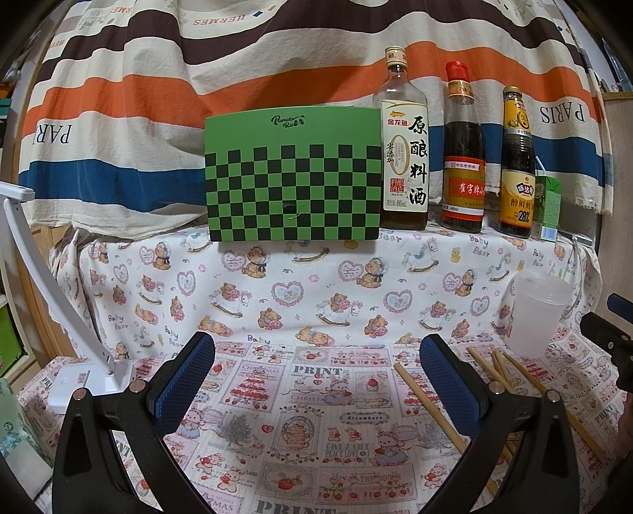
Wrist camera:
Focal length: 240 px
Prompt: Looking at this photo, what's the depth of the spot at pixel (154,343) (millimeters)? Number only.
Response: 311

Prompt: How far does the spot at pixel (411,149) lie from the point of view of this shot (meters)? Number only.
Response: 0.25

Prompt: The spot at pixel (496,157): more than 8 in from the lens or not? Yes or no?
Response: yes

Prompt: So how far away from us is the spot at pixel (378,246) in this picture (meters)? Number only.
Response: 0.26

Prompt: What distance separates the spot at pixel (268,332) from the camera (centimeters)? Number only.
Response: 29

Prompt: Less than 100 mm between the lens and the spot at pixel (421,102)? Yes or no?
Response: no

